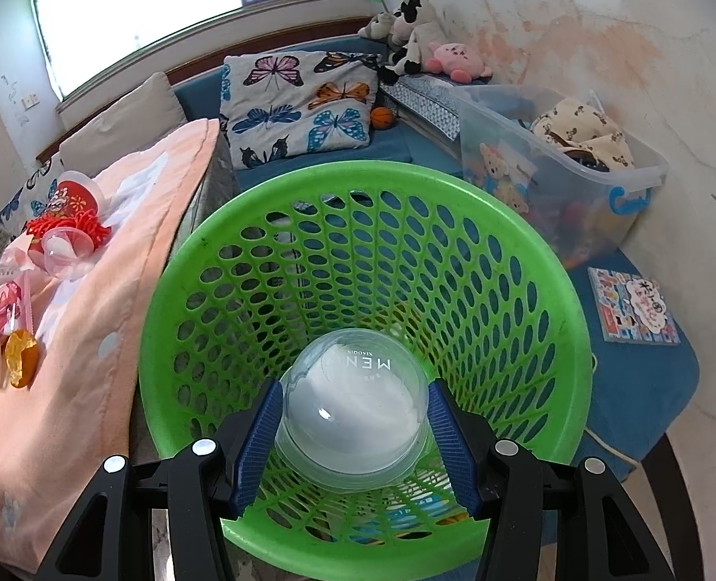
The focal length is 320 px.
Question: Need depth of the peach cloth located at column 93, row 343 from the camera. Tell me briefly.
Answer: 18.0 cm.

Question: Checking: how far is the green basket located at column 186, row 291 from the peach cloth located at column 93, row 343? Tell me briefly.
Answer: Estimated: 9.9 cm.

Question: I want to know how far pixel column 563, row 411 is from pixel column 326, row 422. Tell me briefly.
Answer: roughly 12.5 cm

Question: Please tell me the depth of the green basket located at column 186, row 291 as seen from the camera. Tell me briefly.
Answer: The green basket located at column 186, row 291 sits about 19.0 cm away.

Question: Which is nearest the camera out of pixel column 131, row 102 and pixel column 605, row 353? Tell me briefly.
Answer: That's pixel column 605, row 353.

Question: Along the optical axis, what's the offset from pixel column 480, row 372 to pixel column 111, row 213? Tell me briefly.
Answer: 5.4 cm behind.

